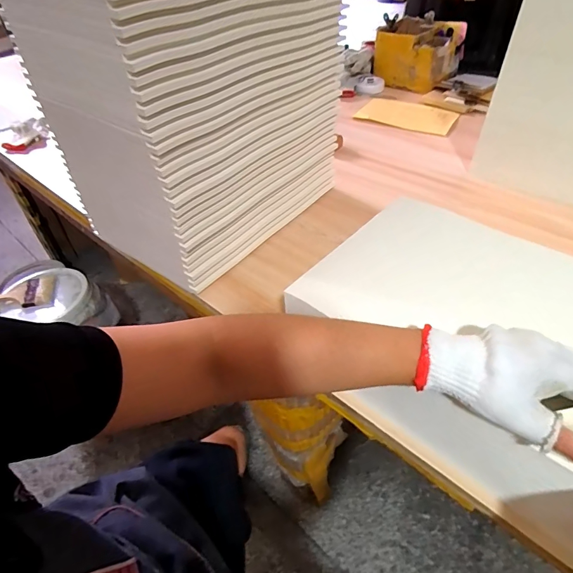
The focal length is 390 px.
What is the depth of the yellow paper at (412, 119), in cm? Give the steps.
Endpoints: (360, 108), (453, 124)
Physical span ≈ 26.4 cm
Span in the image = √((453 − 360)² + (124 − 108)²) = 94 px
Depth = focal length × physical span ÷ span in the image = 390 × 26.4 ÷ 94 = 109.5 cm
